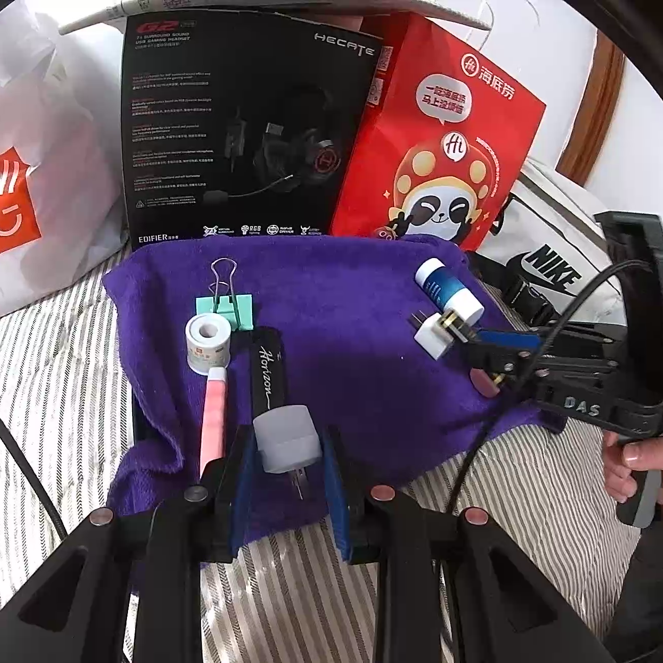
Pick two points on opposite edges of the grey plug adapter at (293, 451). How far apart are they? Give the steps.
Real size ≈ 2.1 cm
Edge pixels: (262, 460), (319, 444)
Size in the image = √((319 - 262)² + (460 - 444)²) = 59 px
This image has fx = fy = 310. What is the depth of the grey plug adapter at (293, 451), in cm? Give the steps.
Distance = focal length × real size / size in the image = 310 × 2.1 / 59 = 11.0 cm
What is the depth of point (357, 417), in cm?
20.4
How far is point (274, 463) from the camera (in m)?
0.106
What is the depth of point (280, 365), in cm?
20.6
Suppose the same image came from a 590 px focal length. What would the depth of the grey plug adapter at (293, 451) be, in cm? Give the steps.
Distance = focal length × real size / size in the image = 590 × 2.1 / 59 = 21.0 cm
